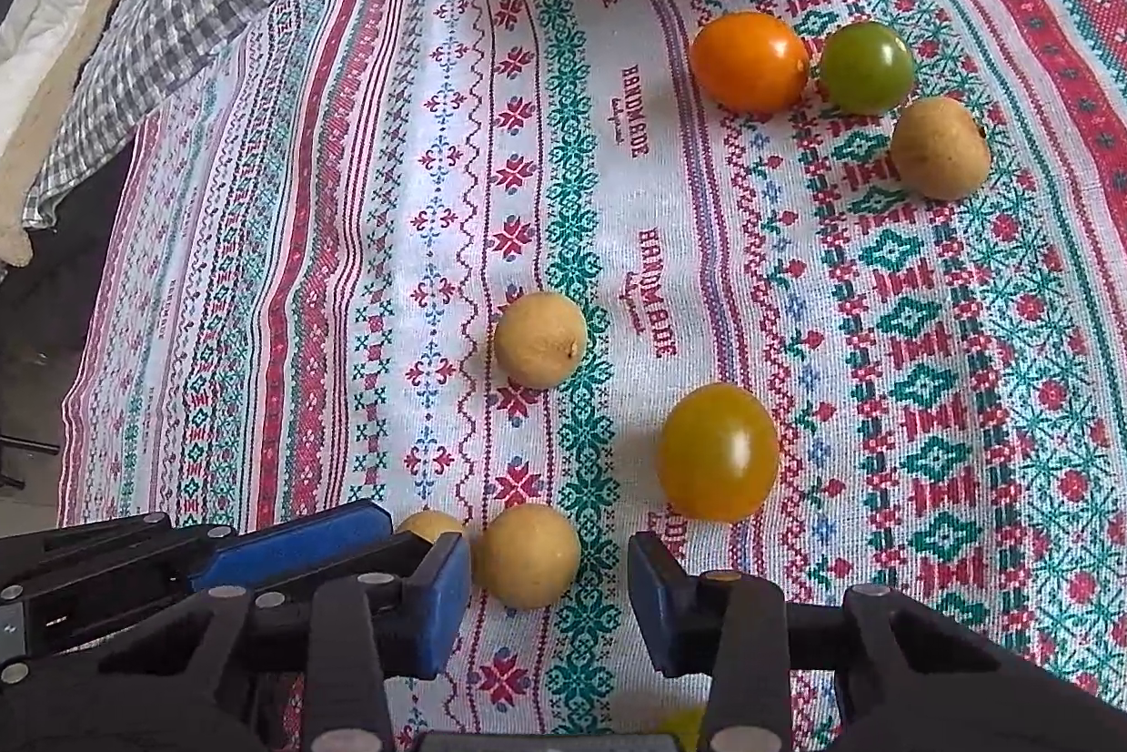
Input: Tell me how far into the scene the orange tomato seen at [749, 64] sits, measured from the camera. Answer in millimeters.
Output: 167 mm
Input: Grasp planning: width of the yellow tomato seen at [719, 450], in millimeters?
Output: 28 mm
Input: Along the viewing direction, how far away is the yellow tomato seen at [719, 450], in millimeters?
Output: 143 mm
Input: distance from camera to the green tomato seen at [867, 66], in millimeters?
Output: 148 mm
